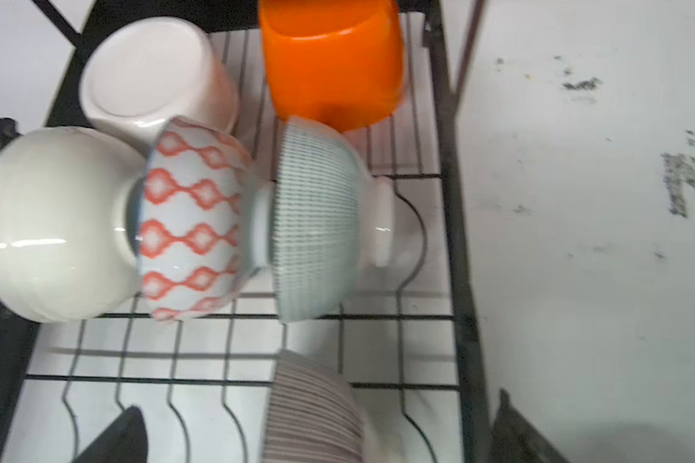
Would a person carrying the round white bowl at (x=52, y=224) over to the mint-green bowl at (x=316, y=217) have to move it toward the right or the left side of the photo? Answer: right
If the round white bowl at (x=52, y=224) stays put, which way does the orange bowl at (x=331, y=40) go to reach it, right or left? Answer: left
What's the horizontal direction, as seen in this image, that the squarish white bowl at (x=154, y=77) should be moved to line up with the gripper? Answer: right
